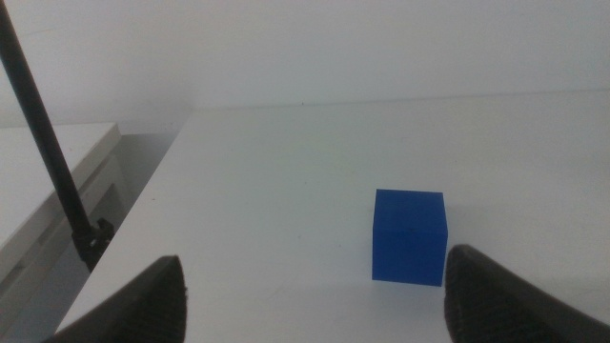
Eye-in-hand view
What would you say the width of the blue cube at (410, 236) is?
5.0 centimetres
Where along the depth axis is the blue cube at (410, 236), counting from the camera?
30.2 centimetres
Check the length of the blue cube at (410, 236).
7.1 centimetres
